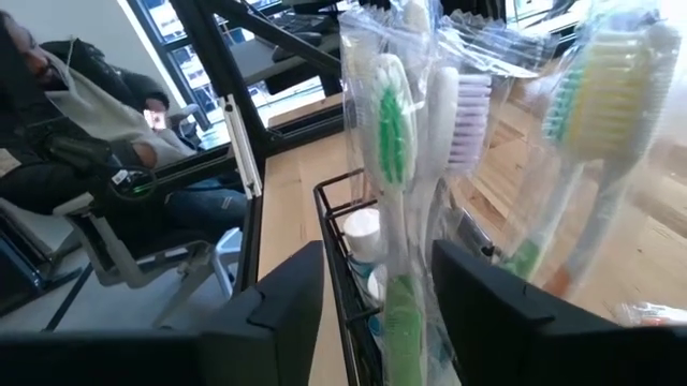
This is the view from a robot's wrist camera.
What left-right shift would put the TCP in line with the toothbrush near (661, 39)? No need to be exact. Tell me briefly.
Answer:
Probably 55 mm to the right.
Before grasping, in my camera's picture, do I need to go up or down to point straight at the toothbrush near (661, 39)? Tell me briefly.
Answer:
Up.
